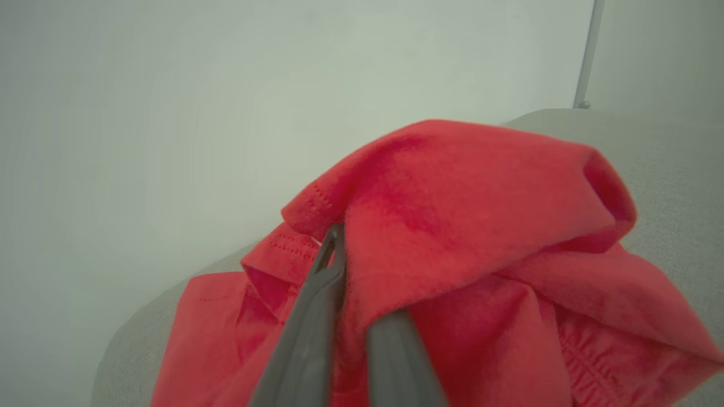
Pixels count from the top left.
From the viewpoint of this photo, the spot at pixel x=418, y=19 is 39.8cm away.
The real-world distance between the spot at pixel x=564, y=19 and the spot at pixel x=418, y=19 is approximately 41.8cm.
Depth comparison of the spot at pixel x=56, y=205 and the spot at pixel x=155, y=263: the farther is the spot at pixel x=155, y=263.
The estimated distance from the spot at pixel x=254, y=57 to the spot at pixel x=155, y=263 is 30.2cm.
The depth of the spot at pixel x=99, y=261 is 33.5cm.
